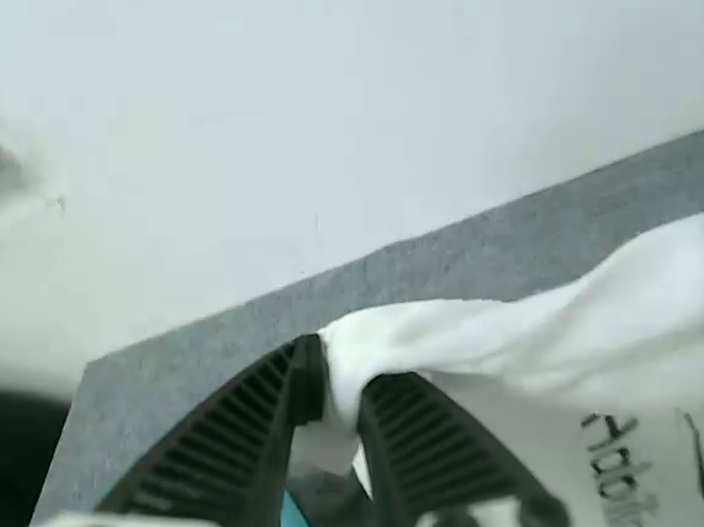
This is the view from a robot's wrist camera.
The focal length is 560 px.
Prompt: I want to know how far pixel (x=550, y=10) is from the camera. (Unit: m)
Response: 0.382

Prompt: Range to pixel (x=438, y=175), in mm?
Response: 479

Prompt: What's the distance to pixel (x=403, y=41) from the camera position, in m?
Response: 0.396

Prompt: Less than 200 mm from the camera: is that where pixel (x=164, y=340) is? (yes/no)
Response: no

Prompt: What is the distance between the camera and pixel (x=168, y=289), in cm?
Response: 57.9

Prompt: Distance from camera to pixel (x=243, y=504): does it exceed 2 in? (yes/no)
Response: yes

